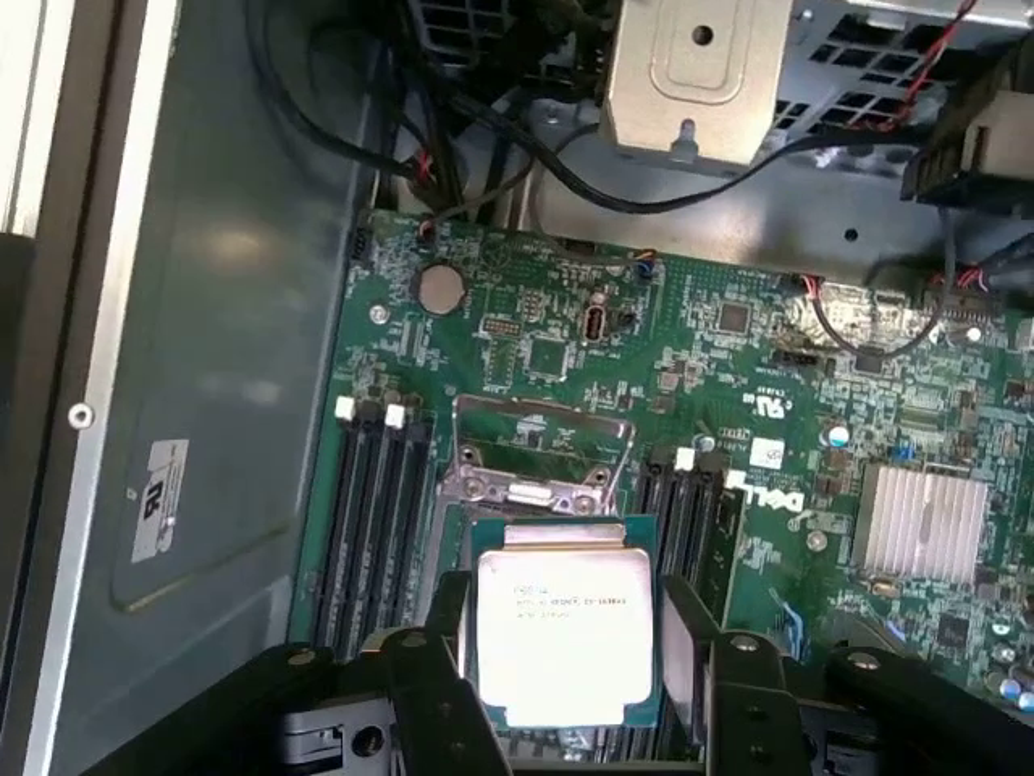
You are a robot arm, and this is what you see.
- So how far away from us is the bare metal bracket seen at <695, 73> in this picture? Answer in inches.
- 7 inches, roughly.
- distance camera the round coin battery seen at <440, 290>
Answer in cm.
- 26 centimetres.
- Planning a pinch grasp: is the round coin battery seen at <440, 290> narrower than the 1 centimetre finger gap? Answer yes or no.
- No
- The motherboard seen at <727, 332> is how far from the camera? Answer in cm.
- 26 centimetres, roughly.
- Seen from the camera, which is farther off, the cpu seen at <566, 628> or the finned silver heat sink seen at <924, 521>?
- The finned silver heat sink sits farther back.
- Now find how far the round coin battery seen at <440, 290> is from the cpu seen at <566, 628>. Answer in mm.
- About 161 millimetres.
